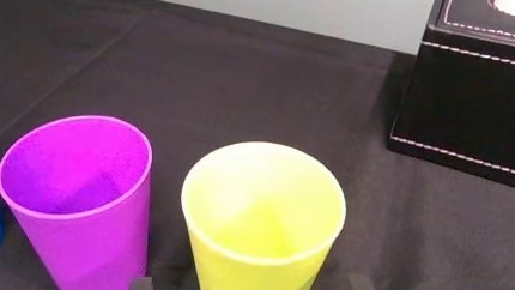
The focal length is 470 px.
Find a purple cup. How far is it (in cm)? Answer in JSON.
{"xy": [72, 179], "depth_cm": 23.7}
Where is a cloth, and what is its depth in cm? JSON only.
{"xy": [471, 255], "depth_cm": 26.6}
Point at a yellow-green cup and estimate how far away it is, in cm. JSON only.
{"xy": [264, 205], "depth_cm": 22.4}
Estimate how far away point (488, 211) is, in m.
0.29
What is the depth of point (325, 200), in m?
0.20
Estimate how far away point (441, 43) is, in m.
0.28
